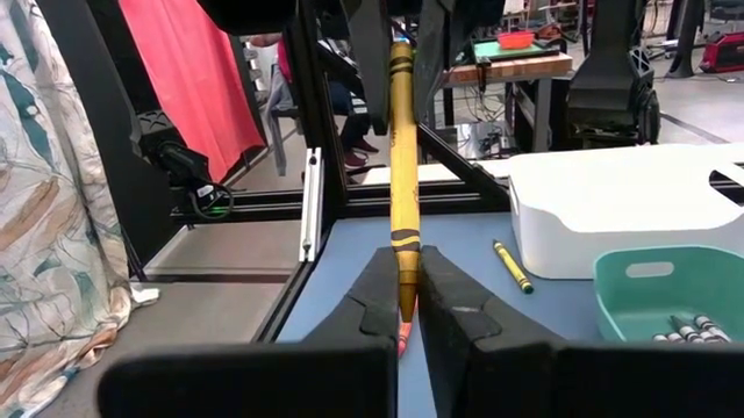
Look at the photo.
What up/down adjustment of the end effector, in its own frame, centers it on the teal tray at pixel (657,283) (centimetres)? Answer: 10.4cm down.
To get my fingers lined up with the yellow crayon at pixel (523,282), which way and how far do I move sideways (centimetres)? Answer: 13.4cm right.
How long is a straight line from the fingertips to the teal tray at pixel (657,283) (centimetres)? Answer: Roughly 28.8cm.
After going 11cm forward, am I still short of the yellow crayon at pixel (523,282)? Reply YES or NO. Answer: YES.
